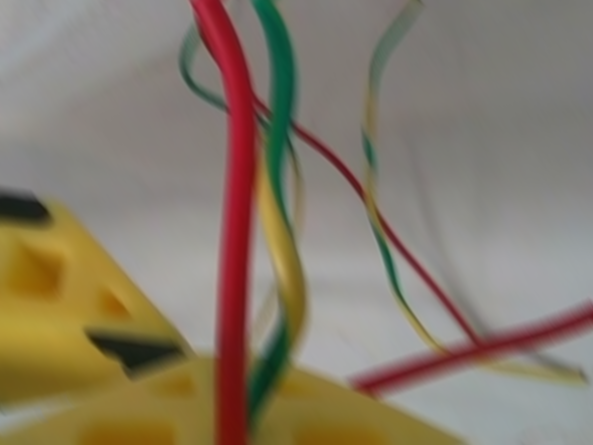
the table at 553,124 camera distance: 24 cm
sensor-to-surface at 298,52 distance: 32 cm
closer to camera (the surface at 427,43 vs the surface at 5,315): the surface at 5,315
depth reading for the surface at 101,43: 33 cm
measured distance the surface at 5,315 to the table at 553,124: 20 cm
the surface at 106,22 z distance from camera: 30 cm
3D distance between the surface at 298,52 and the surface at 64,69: 14 cm
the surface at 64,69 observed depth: 36 cm
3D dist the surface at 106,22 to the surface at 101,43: 4 cm
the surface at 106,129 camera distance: 42 cm
